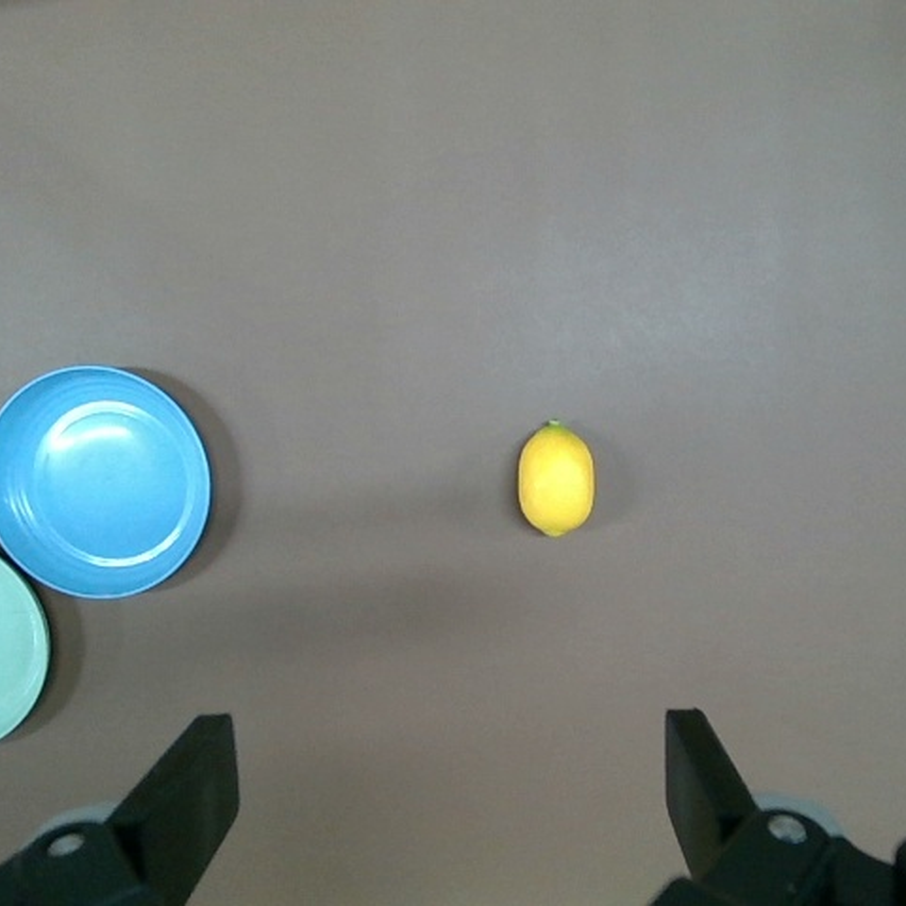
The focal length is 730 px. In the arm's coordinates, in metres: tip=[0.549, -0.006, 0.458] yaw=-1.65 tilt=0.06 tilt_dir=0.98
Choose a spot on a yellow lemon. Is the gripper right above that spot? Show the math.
Yellow lemon: pixel (557, 480)
Where the gripper would land: (513, 479)
Gap right in the picture ≈ 0.036 m
Gap up in the picture ≈ 0.006 m
Picture right, in the arm's axes = (cos(yaw), sin(yaw)) = (cos(-1.65), sin(-1.65)) = (-0.079, -0.997)
Picture up, in the arm's axes = (-sin(yaw), cos(yaw)) = (0.997, -0.079)
Move = gap right × picture right + gap up × picture up = 0.036 × (-0.079, -0.997) + 0.006 × (0.997, -0.079) = (0.003, -0.036) m
Goal = tip + move = (0.549, -0.006) + (0.003, -0.036) = (0.552, -0.042) m
Distance to move = √(0.003² + (-0.036)²) = 0.036 m
Lined up (within 0.02 m)? 0.036 ≥ 0.02, so no
